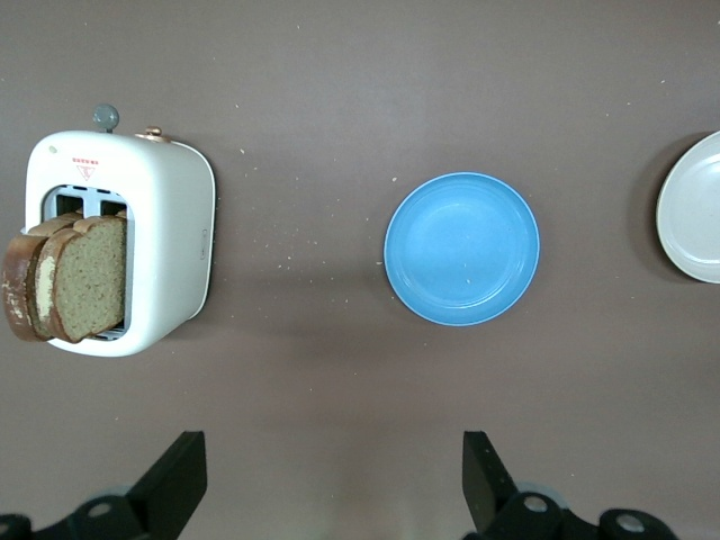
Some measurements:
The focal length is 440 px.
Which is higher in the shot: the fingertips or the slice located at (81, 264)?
the slice located at (81, 264)
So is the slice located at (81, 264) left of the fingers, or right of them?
left
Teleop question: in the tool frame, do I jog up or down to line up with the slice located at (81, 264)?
up
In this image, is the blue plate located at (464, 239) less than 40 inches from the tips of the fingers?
yep
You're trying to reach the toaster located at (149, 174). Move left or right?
left
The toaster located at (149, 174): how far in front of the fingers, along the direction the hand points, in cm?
25.4 centimeters
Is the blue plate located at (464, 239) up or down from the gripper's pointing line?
up
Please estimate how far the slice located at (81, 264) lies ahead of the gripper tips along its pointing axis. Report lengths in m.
0.218 meters
